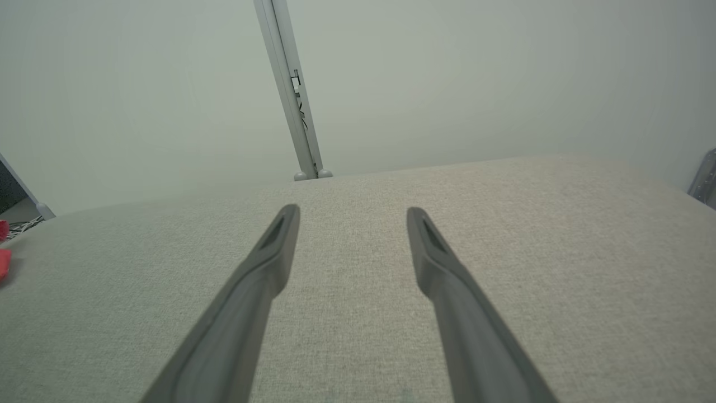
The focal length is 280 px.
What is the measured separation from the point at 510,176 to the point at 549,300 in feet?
0.659

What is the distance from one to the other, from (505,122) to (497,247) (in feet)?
1.626

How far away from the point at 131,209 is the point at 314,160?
0.410 meters

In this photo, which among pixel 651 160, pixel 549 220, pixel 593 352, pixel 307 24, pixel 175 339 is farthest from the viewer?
pixel 651 160

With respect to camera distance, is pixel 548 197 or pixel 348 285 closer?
pixel 348 285

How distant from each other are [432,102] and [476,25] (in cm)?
16.7

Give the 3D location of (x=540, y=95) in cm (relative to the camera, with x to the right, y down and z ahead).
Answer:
(41.3, -22.8, 59.3)

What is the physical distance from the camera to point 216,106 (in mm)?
671

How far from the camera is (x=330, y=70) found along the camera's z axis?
1.993 feet

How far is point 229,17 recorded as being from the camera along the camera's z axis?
0.565 meters

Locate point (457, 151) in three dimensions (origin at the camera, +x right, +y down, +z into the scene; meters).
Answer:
(0.257, -0.117, 0.682)

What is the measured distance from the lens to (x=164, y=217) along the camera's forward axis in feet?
1.317

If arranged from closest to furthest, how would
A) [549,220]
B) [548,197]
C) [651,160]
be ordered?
[549,220], [548,197], [651,160]

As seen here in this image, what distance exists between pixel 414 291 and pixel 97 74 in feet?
2.934

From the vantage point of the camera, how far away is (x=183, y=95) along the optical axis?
662 mm

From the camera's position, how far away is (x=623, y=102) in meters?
0.579

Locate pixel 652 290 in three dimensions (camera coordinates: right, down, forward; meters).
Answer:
(0.225, 0.070, 0.192)

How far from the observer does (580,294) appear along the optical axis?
0.200m

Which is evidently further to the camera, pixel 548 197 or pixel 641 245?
pixel 548 197

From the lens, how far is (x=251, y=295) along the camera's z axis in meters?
0.068

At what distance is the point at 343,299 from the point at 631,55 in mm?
761

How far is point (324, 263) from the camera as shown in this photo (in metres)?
0.258

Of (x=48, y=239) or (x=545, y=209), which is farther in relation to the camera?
(x=48, y=239)
